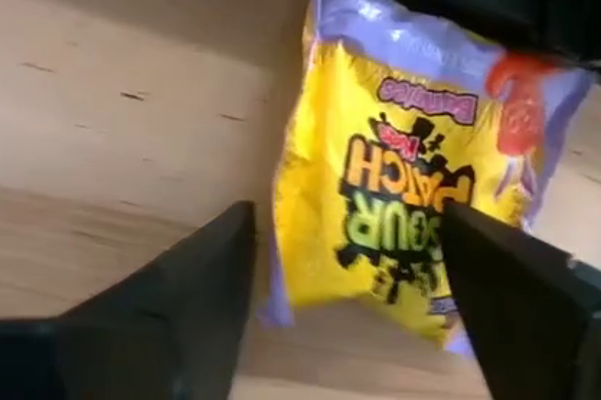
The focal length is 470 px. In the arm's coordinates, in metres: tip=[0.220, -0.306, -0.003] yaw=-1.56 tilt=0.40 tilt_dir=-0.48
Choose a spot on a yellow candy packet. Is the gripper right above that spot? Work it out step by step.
Yellow candy packet: at (402, 171)
Spot straight below the gripper: (355, 220)
Gap right in the image ≈ 0.007 m
Gap up in the image ≈ 0.012 m
Image right, in the arm's axes = (cos(yaw), sin(yaw)) = (cos(-1.56), sin(-1.56)) = (0.011, -1.000)
Image up, in the arm's axes = (-sin(yaw), cos(yaw)) = (1.000, 0.011)
Move = gap right · image right + gap up · image up = 0.007 · (0.011, -1.000) + 0.012 · (1.000, 0.011) = (0.012, -0.007) m
New position = tip + move = (0.220, -0.306) + (0.012, -0.007) = (0.232, -0.313) m
Distance to move = √(0.012² + (-0.007)²) = 0.014 m
Lined up (within 0.02 m)? 0.014 < 0.02, so yes
